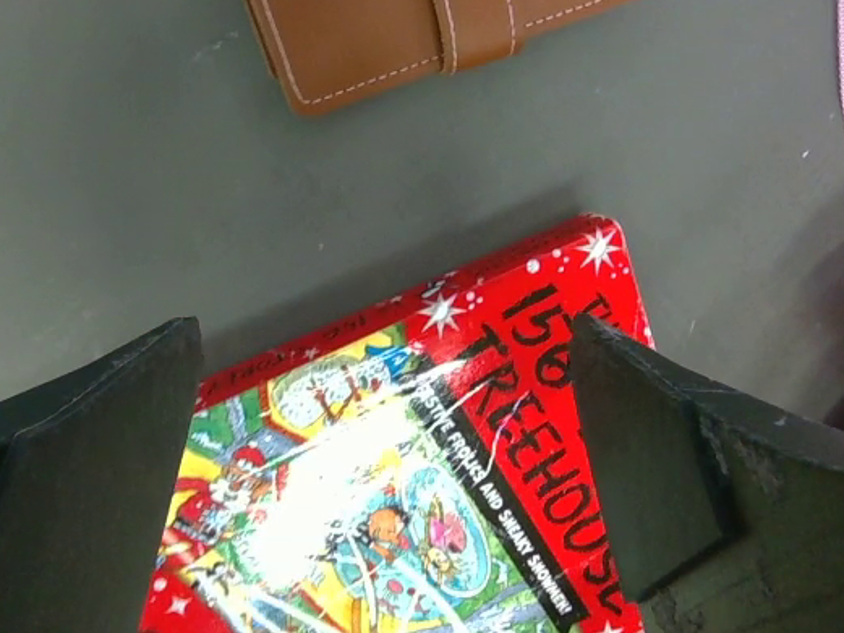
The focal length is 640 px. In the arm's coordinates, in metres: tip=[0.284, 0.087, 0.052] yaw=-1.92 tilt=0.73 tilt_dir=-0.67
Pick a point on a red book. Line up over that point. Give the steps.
Red book: at (386, 481)
Where the gripper would land: (349, 295)
Offset right in the picture ≈ 0.005 m
Offset up in the picture ≈ -0.049 m
Picture right, in the arm's axes = (cos(yaw), sin(yaw)) = (cos(-1.92), sin(-1.92)) = (-0.342, -0.940)
Picture up, in the arm's axes = (-sin(yaw), cos(yaw)) = (0.940, -0.342)
Move = offset right × picture right + offset up × picture up = 0.005 × (-0.342, -0.940) + (-0.049) × (0.940, -0.342) = (-0.048, 0.012) m
New position = tip + move = (0.284, 0.087) + (-0.048, 0.012) = (0.236, 0.099) m
Length of the move = √((-0.048)² + 0.012²) = 0.049 m
Lined up before the move (within 0.02 m)? 0.049 ≥ 0.02, so no
